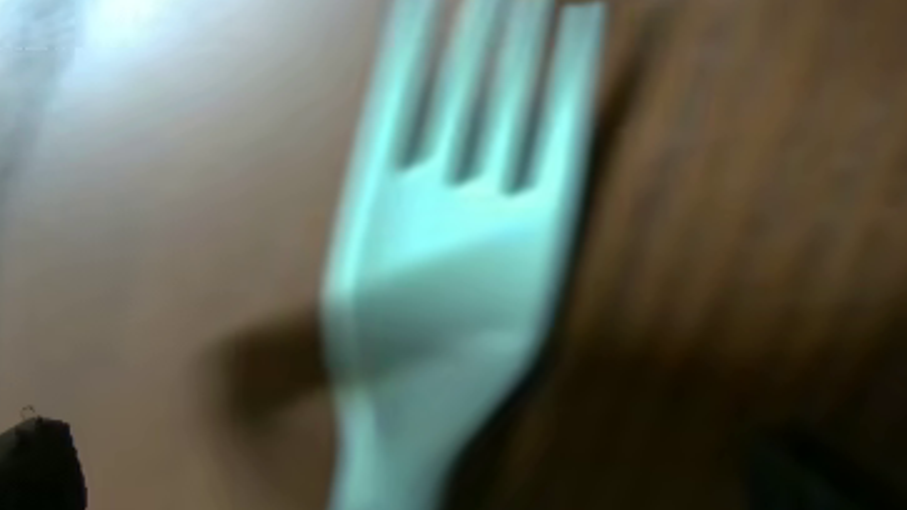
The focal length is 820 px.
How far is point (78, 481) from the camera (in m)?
0.101
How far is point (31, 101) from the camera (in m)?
0.105
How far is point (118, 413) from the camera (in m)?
0.117
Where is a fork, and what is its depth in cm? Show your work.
Position in the image: (463, 181)
Opposite edges: (326, 284), (548, 332)
Size in pixels = sqrt((548 - 326)^2 + (332 - 284)^2) = 227 px
True size: about 2.8 cm
Distance from the camera = focal length * true size / size in pixels = 820 * 2.8 / 227 = 10.1 cm
